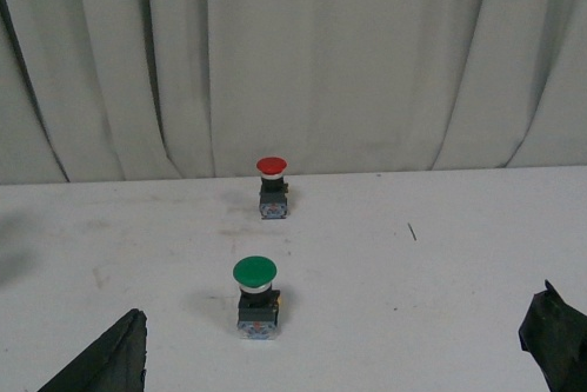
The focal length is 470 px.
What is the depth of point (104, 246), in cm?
57.9
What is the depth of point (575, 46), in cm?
59.6
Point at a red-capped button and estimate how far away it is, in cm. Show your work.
Pixel: (269, 165)
Endpoints: (257, 165), (286, 165)
Size in pixels = 286 - 257 = 29 px
Real size ≈ 3.7 cm
Distance = focal length * real size / size in pixels = 470 * 3.7 / 29 = 60.0 cm
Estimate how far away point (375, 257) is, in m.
0.55
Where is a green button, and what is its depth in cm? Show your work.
Pixel: (253, 271)
Endpoints: (233, 271), (275, 271)
Size in pixels = 275 - 233 = 42 px
Real size ≈ 3.8 cm
Distance = focal length * real size / size in pixels = 470 * 3.8 / 42 = 42.5 cm
